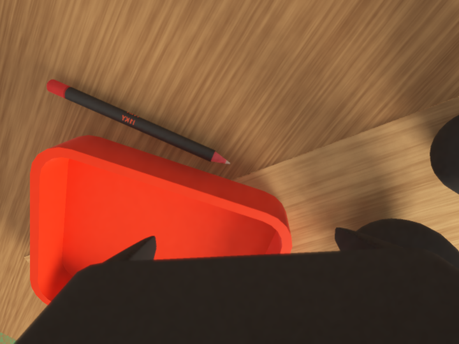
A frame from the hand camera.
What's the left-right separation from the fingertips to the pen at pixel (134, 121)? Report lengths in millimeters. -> Around 70 mm left.
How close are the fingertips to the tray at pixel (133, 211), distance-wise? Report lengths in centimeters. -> roughly 9.8 cm
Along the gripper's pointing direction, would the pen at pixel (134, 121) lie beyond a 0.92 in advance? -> Yes
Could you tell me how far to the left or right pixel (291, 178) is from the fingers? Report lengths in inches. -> 1.4 in right.
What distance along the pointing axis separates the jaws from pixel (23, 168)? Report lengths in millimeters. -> Roughly 63 mm ahead of the tips.
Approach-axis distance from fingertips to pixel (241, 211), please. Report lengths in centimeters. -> Approximately 1.6 cm.
